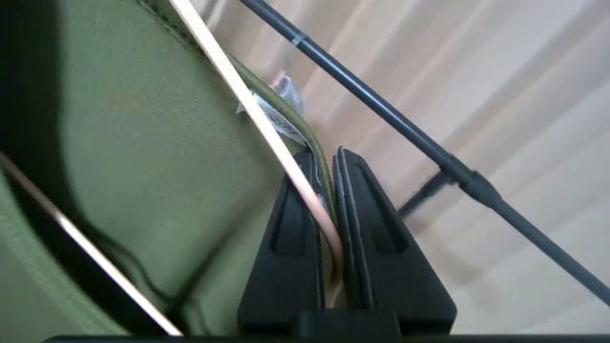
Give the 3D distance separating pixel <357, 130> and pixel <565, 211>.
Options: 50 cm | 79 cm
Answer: 50 cm
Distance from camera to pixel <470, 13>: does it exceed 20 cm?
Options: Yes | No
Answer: Yes
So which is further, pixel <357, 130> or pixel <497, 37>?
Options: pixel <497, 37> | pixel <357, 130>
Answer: pixel <357, 130>
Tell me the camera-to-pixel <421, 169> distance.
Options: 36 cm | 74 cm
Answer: 74 cm
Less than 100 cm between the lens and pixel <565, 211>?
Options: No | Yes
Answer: Yes
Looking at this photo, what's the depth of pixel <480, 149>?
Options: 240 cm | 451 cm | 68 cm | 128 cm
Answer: 68 cm
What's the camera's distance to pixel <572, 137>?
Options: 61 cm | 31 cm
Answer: 61 cm
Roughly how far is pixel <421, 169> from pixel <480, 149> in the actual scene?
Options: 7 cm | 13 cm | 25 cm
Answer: 13 cm
